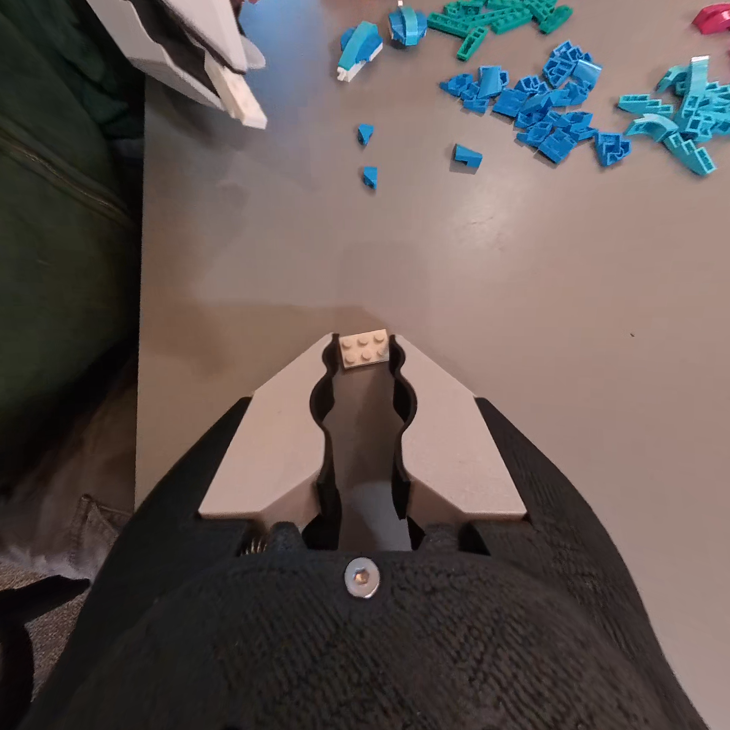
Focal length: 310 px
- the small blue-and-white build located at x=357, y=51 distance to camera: 20.2 centimeters.
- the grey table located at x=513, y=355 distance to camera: 15.5 centimeters.
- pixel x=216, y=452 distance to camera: 7.7 centimeters.
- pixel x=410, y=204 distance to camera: 18.1 centimeters.
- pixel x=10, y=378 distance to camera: 16.3 centimeters.
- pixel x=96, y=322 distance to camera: 20.1 centimeters.
